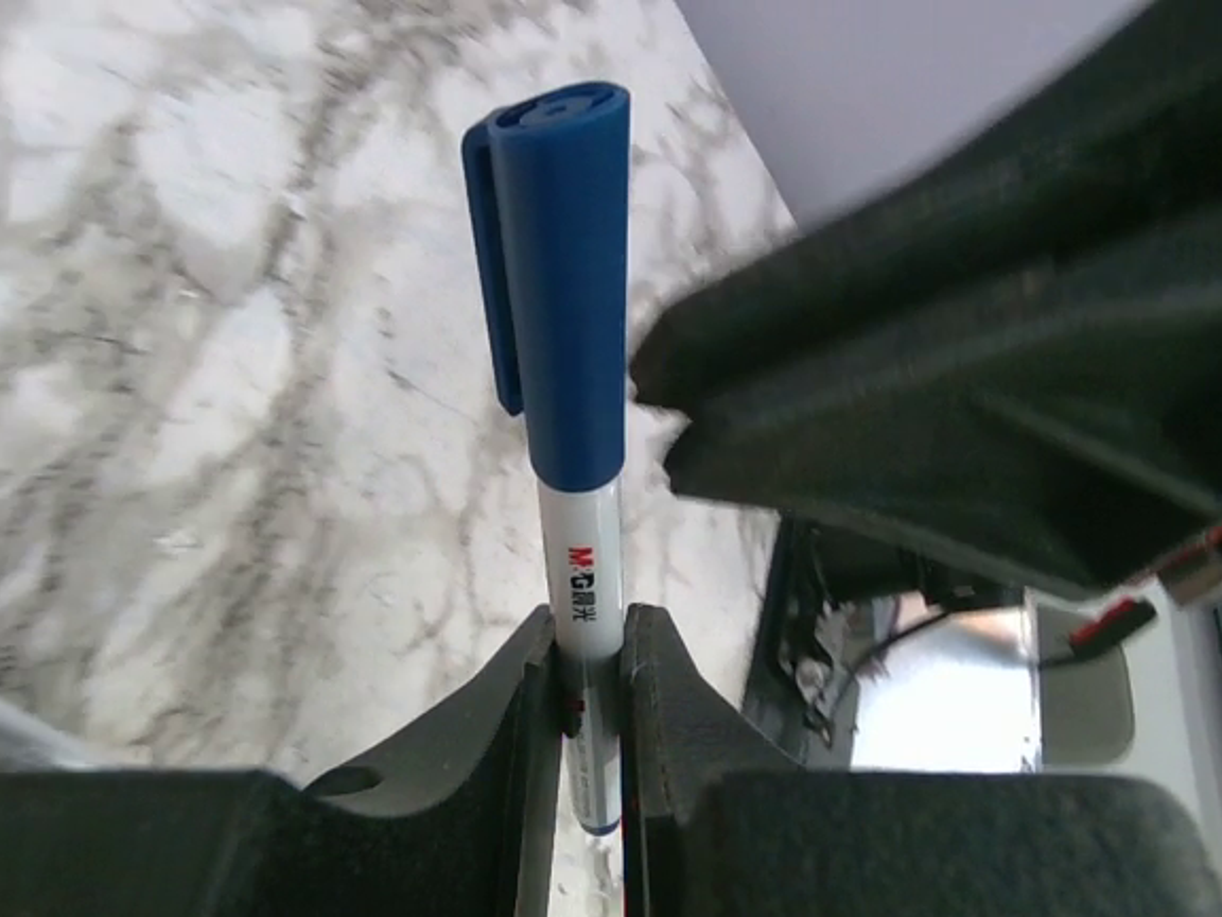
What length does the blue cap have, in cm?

4 centimetres

